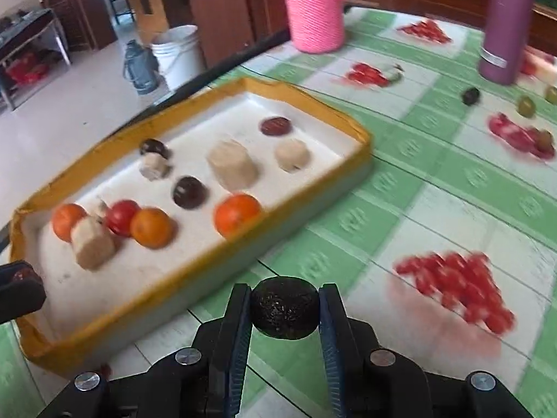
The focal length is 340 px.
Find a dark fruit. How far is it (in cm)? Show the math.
Location: (188, 193)
Endpoints: (174, 186), (204, 200)
Apparent size = √((204 − 174)² + (200 − 186)²) = 33 px
True size ≈ 2.8 cm
Depth = focal length × true size / apparent size = 340 × 2.8 / 33 = 28.8 cm
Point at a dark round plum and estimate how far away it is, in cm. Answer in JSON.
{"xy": [285, 304], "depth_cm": 11.0}
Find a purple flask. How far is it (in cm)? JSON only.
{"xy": [502, 43], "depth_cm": 31.7}
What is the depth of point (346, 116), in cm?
25.7
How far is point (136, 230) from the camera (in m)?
0.239
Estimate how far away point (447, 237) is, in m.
0.226
